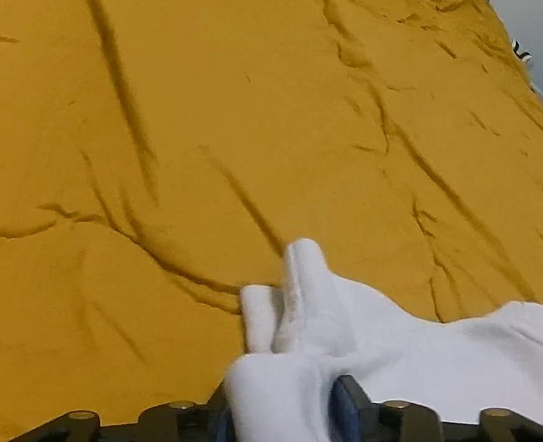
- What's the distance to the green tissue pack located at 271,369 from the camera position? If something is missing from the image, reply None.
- None
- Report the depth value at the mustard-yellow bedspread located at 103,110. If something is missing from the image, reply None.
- 24.4 cm, roughly.
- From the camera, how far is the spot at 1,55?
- The depth is 23.1 cm.
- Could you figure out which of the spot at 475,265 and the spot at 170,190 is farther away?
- Probably the spot at 475,265.
